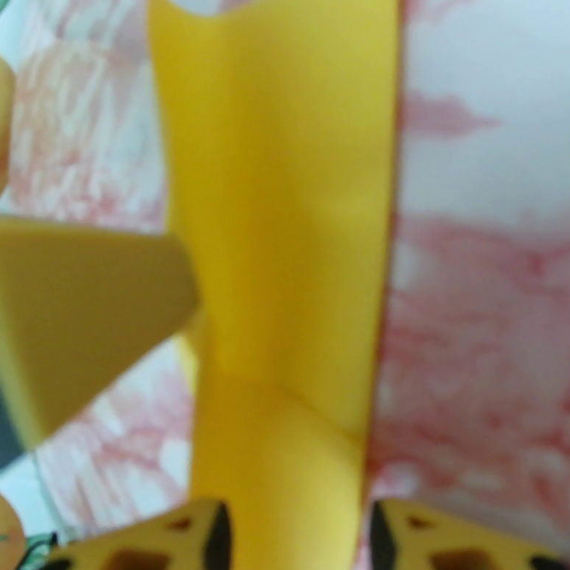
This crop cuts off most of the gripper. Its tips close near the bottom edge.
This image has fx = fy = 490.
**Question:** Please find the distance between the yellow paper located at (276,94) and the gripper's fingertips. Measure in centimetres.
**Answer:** 9.6 centimetres

